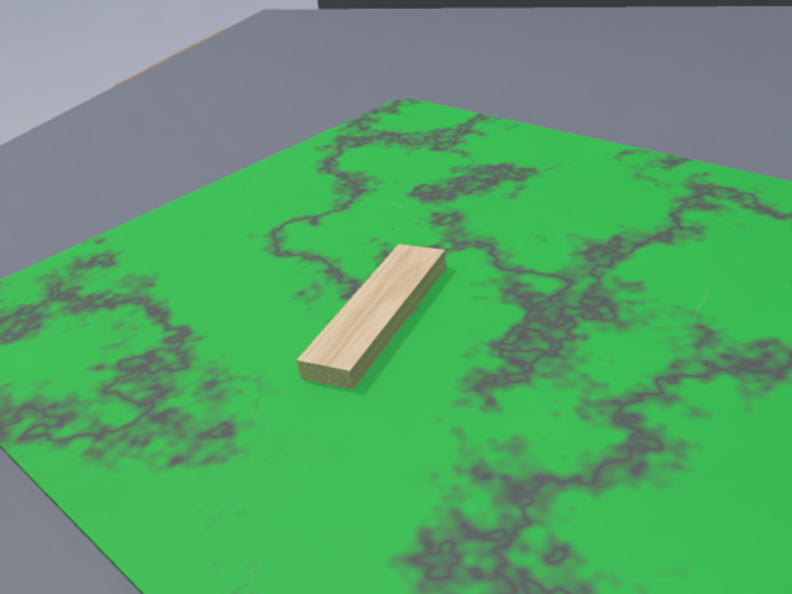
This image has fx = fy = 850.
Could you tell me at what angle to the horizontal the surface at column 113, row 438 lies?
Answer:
roughly 0°
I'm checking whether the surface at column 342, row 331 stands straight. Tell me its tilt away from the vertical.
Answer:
roughly 90°
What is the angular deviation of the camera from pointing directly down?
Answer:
roughly 58°
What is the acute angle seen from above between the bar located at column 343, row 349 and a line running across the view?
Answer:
roughly 65°
